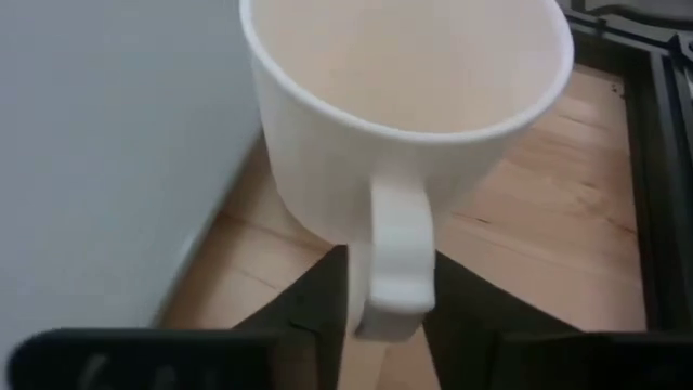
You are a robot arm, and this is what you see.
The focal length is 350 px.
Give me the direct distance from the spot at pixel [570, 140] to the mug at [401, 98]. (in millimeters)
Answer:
112 millimeters
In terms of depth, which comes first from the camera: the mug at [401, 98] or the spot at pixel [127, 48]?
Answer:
the mug at [401, 98]
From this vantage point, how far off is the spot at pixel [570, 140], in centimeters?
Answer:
19.9 centimeters
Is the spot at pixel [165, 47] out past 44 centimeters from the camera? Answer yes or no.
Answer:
no
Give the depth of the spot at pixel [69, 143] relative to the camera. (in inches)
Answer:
6.5 inches
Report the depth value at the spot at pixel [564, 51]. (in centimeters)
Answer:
9.1 centimeters
